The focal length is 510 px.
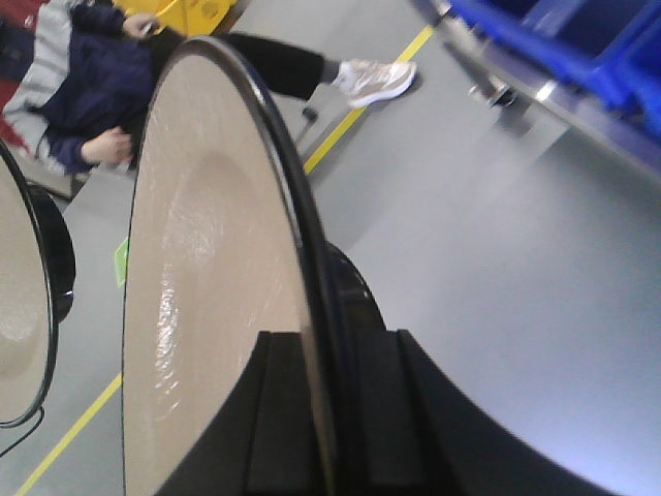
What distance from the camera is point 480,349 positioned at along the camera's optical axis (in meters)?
1.202

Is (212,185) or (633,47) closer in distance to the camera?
(212,185)

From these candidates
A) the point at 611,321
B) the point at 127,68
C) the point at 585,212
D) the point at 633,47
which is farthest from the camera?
the point at 127,68

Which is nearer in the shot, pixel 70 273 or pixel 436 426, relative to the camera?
pixel 436 426

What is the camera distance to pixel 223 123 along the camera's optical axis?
0.162 meters

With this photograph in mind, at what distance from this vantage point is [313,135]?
188.7 cm

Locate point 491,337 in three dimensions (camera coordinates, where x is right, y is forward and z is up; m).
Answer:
(0.378, 1.200, -0.250)

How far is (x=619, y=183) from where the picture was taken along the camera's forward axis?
116.8 cm

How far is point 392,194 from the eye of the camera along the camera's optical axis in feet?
5.107

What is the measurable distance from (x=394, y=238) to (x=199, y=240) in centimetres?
129.5

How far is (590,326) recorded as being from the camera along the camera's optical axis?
1084mm

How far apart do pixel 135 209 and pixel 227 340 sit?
84 millimetres

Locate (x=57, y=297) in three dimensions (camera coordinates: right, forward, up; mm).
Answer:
(-160, 305, -39)

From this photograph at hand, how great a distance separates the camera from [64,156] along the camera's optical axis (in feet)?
4.866

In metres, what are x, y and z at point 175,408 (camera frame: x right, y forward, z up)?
(-0.067, 0.224, -0.078)

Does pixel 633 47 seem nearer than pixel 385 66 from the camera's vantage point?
Yes

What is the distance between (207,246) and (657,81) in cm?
65.9

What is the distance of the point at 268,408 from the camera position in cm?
8.7

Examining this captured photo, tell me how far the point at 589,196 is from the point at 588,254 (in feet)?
0.474

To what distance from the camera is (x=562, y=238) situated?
119.7 centimetres

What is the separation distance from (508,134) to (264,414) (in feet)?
4.707

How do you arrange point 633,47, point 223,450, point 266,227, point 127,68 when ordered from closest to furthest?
point 223,450
point 266,227
point 633,47
point 127,68

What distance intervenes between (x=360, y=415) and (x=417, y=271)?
1.333 meters
